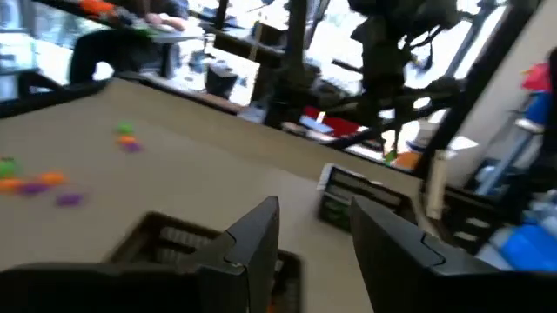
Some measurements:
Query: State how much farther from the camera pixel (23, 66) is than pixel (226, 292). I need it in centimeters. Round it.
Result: 223
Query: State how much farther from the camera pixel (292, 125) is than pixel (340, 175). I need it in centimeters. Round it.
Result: 14
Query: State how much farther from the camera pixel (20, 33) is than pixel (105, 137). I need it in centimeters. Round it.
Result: 210
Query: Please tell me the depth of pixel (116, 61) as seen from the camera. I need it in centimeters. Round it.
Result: 216
